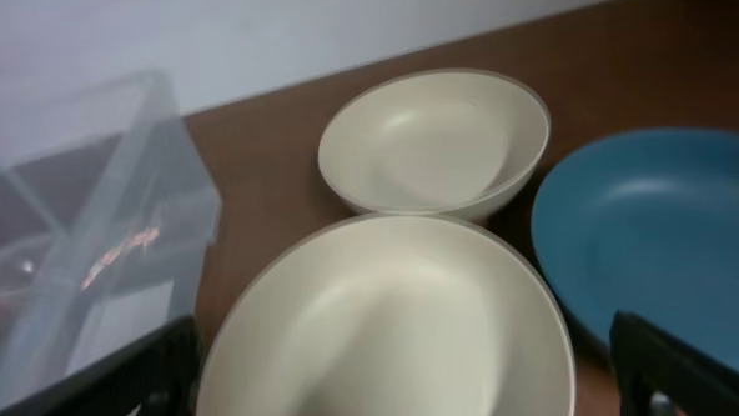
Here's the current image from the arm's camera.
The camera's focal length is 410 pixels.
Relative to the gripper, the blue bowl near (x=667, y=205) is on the right.
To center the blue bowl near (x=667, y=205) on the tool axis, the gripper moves 0.209m to the right and 0.069m down.
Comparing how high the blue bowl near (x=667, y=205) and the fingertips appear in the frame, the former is higher.
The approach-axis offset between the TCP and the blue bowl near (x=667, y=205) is 0.208m.
